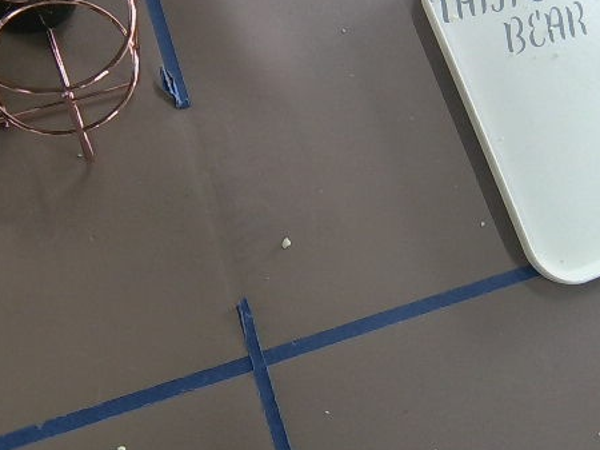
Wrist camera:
the spot at x=44, y=119 z distance from camera: 39.8 centimetres
depth of the spot at x=211, y=406: 38.7 centimetres
the spot at x=500, y=112 camera range: 48.2 centimetres
